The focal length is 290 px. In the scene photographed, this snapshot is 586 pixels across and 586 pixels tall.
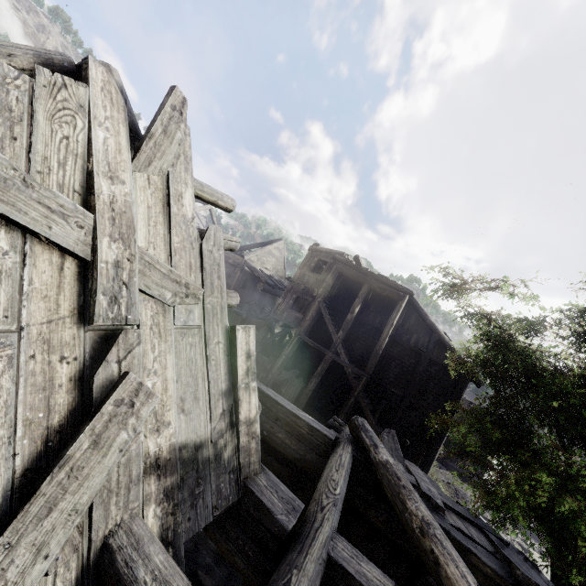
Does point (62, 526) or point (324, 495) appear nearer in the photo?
point (62, 526)

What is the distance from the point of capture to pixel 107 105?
281 cm

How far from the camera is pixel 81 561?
6.73 ft

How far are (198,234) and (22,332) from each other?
6.43 feet

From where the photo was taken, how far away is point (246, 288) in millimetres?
23891

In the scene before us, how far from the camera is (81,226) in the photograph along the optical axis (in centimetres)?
236

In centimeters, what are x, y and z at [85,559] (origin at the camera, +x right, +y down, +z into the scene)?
(-147, 189, 207)

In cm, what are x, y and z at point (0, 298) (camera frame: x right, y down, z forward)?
(-193, 3, 194)

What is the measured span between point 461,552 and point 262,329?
15303mm

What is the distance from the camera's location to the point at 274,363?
18.6 m

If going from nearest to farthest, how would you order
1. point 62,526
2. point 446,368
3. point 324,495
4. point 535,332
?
point 62,526
point 324,495
point 535,332
point 446,368

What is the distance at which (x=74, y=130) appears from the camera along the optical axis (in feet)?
8.23

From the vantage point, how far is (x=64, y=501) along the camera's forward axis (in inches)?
75.7

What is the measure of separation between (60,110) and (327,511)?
5014 millimetres

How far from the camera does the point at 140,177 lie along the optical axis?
301cm

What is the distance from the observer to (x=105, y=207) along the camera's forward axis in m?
2.55

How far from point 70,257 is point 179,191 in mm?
1429

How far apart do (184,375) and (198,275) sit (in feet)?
3.71

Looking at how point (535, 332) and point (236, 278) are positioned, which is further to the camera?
point (236, 278)

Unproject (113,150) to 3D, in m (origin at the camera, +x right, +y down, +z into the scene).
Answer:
(-1.69, -1.34, 2.75)

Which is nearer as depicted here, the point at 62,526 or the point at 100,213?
the point at 62,526

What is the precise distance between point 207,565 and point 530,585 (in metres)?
5.28

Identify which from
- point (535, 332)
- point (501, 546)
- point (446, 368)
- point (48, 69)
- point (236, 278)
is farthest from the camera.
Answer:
point (236, 278)
